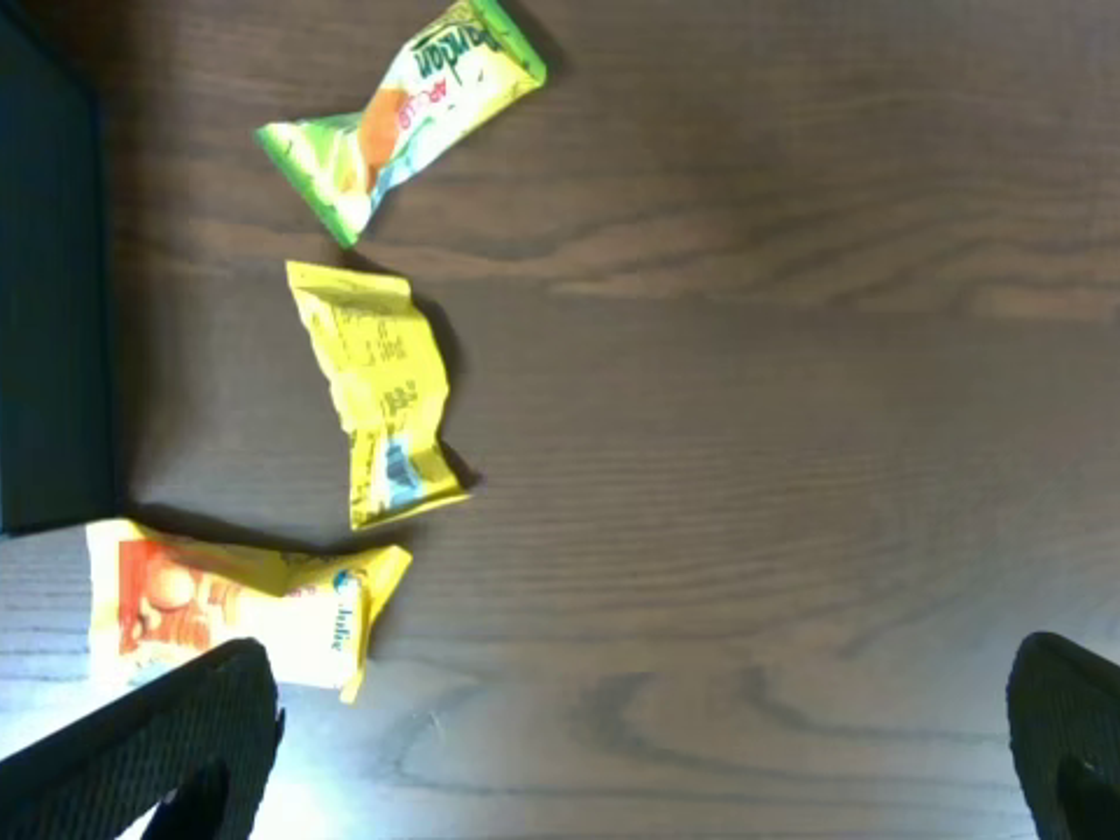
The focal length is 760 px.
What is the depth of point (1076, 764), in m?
0.078
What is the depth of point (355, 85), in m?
0.342
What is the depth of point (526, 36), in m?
0.361
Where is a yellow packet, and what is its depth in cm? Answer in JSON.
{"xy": [187, 593], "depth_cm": 28.6}
